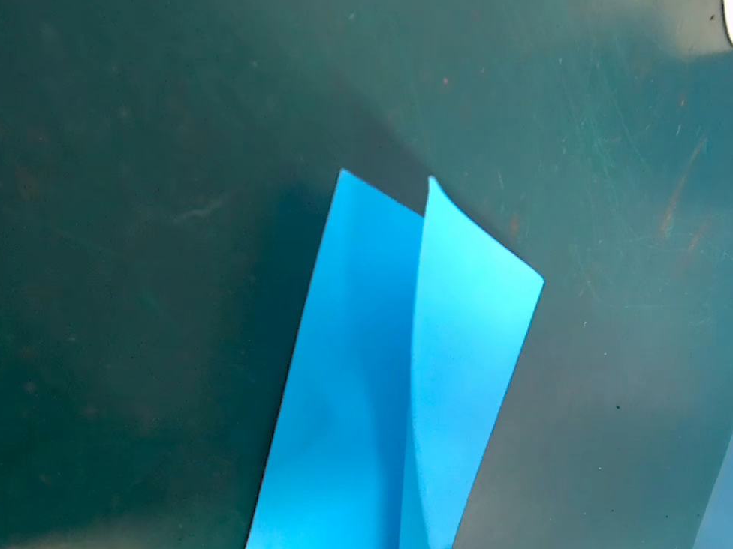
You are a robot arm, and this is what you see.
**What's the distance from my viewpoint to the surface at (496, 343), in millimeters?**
185 mm

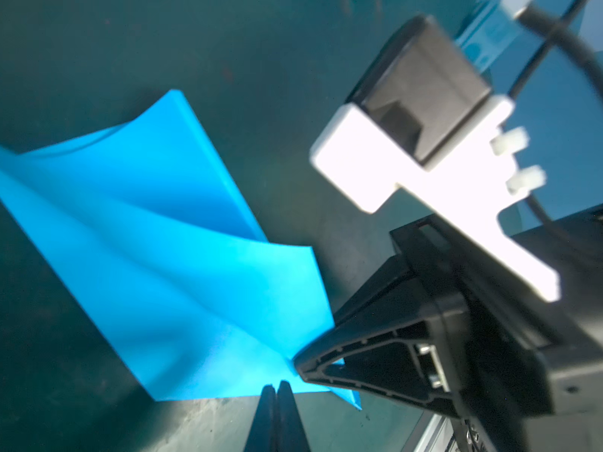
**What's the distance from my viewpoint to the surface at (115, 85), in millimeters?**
101 mm

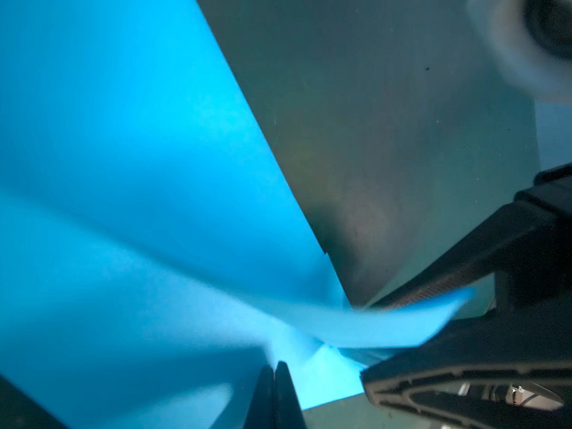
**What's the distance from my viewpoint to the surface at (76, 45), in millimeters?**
60 mm

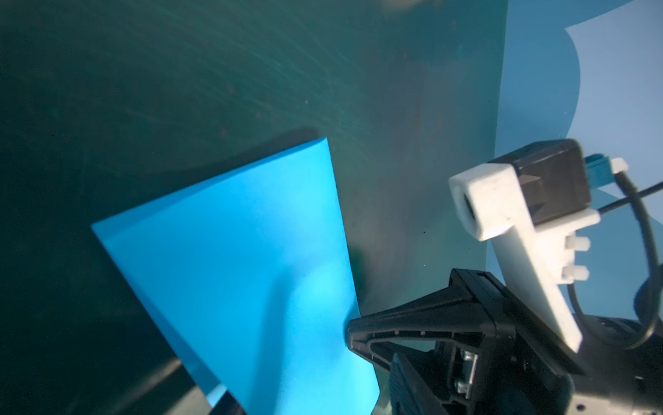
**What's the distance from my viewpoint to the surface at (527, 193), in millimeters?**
104 mm

